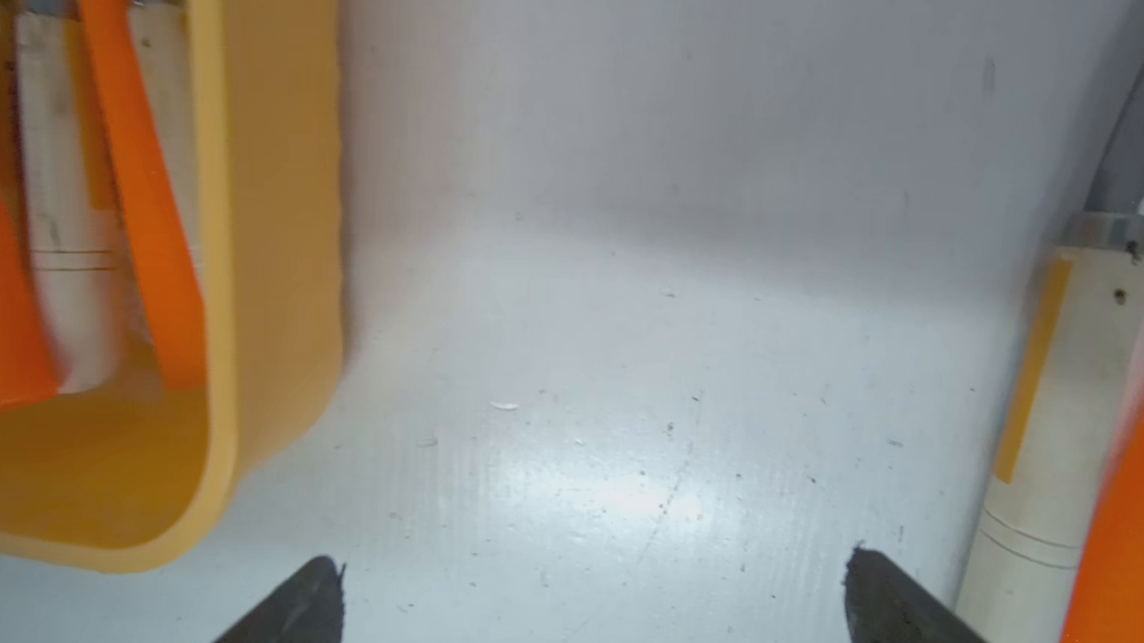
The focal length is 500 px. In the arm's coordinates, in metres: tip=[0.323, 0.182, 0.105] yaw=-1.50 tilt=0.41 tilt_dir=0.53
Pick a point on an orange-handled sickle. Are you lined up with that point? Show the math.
Orange-handled sickle: pixel (1121, 618)
Going straight down, the gripper lands at: (600, 411)
Gap right in the picture ≈ 0.148 m
Gap up in the picture ≈ -0.041 m
Picture right, in the arm's axes = (cos(yaw), sin(yaw)) = (cos(-1.50), sin(-1.50)) = (0.071, -0.997)
Picture up, in the arm's axes = (-sin(yaw), cos(yaw)) = (0.997, 0.071)
Move = gap right × picture right + gap up × picture up = 0.148 × (0.071, -0.997) + (-0.041) × (0.997, 0.071) = (-0.030, -0.150) m
New position = tip + move = (0.323, 0.182) + (-0.030, -0.150) = (0.293, 0.032) m
Length of the move = √((-0.030)² + (-0.150)²) = 0.153 m
Lined up (within 0.02 m)? 0.153 ≥ 0.02, so no
